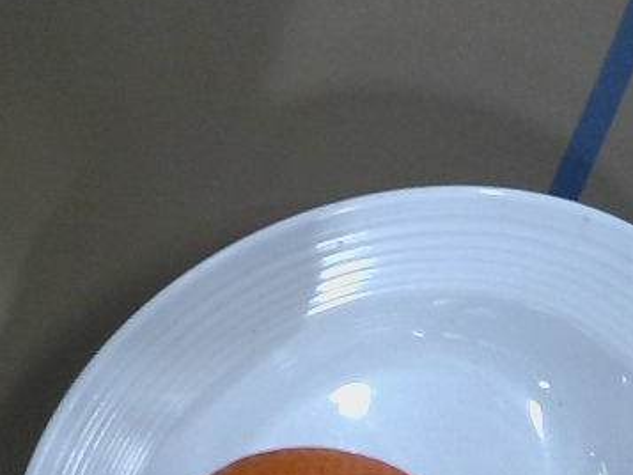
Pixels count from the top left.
Q: Estimate the distance between the camera and point 344,374. [m] Just the number.
A: 0.231
Q: Distance of point 125,45 relative to point 140,442 (m)? Just the number.
A: 0.102
Q: Now determine: point 429,404 or point 125,45, which is farther from the camera?
A: point 429,404
Q: Tell me the distance from the viewpoint to point 125,179. [m] Just the number.
A: 0.217
Q: What depth would a depth sensor at the camera report for point 116,291 (m)? Just the number.
A: 0.225
Q: Check whether the distance from the camera to point 140,442 is below 0.17 meters. Reply YES or NO.
A: NO
Q: Any idea how far point 429,404 is from point 367,151 (m)? Just the number.
A: 0.075
